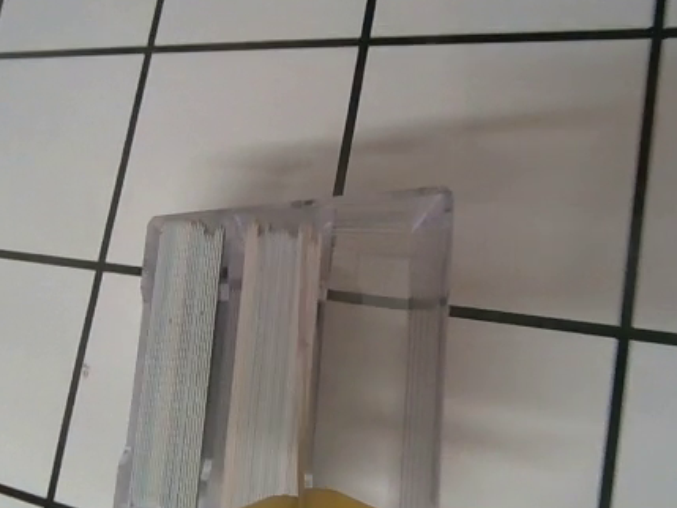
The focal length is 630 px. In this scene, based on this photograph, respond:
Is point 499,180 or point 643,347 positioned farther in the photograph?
point 499,180

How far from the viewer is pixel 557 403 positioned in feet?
0.645

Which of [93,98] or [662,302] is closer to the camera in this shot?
[662,302]

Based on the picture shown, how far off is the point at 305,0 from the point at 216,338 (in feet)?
0.521

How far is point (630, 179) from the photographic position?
0.207m

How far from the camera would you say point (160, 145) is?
0.864 feet

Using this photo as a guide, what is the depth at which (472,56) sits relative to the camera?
0.766ft

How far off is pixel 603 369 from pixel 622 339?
0.011 meters

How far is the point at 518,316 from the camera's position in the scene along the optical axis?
0.206 metres

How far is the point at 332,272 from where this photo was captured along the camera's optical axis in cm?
22.6

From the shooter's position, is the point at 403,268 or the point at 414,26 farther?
the point at 414,26

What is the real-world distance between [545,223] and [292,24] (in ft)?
0.423

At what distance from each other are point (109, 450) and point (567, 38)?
0.227m

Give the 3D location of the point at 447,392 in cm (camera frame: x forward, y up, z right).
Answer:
(20.6, -4.6, 3.6)

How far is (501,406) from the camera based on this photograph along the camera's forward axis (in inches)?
7.91

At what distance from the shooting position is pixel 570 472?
191 millimetres

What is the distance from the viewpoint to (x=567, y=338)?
0.201 meters

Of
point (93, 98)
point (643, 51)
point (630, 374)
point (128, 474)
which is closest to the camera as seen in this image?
point (128, 474)

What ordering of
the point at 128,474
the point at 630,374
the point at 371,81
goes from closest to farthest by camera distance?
the point at 128,474 < the point at 630,374 < the point at 371,81

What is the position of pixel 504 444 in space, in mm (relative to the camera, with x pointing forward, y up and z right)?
(198, -60, 52)

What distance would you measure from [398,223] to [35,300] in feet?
0.536

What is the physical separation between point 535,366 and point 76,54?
0.799 feet

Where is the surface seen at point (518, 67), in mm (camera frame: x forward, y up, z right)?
(228, 65, 62)
